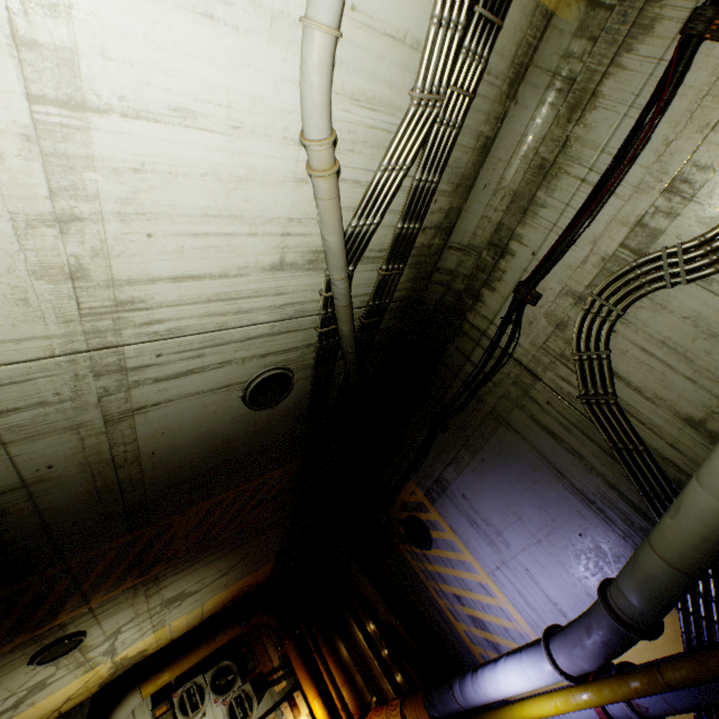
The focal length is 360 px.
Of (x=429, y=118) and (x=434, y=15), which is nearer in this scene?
(x=434, y=15)

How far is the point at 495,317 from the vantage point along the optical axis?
573 cm

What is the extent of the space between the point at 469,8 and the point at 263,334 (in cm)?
384

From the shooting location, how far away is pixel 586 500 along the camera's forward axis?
5242 millimetres

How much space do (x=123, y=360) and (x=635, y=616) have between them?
6.09 meters

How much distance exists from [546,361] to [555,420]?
0.91m

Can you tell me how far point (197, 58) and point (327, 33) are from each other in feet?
3.08

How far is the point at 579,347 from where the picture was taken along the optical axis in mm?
4844

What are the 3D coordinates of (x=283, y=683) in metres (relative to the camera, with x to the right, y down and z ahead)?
(-2.33, 9.95, 11.04)

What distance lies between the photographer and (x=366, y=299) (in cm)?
539

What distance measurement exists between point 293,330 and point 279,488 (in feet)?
15.2

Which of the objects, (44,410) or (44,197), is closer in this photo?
(44,197)

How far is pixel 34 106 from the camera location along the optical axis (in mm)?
2186

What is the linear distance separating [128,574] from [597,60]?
10.5 metres

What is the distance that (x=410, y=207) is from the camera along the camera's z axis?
14.9ft

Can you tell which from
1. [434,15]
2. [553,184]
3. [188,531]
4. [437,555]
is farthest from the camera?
[437,555]

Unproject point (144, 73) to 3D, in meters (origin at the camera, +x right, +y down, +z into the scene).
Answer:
(-1.42, -1.89, 2.38)

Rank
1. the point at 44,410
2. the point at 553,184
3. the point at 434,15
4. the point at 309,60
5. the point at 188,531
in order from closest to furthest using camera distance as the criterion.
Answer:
the point at 309,60
the point at 434,15
the point at 44,410
the point at 553,184
the point at 188,531

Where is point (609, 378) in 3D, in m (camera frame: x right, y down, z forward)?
(3.21, 0.24, 4.62)

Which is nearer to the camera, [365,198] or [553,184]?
[365,198]

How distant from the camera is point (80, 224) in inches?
107

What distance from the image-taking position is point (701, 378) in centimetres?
400

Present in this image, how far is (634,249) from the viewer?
421 cm
